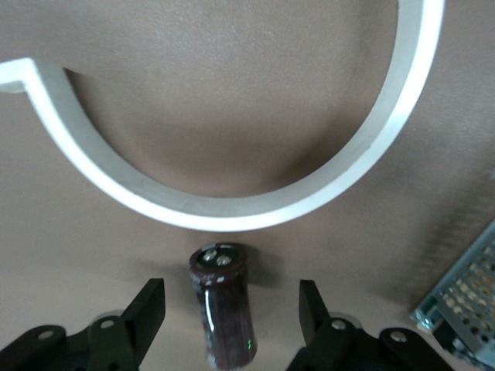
From the lens, the small dark electrolytic capacitor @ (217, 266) is about 15 cm away.
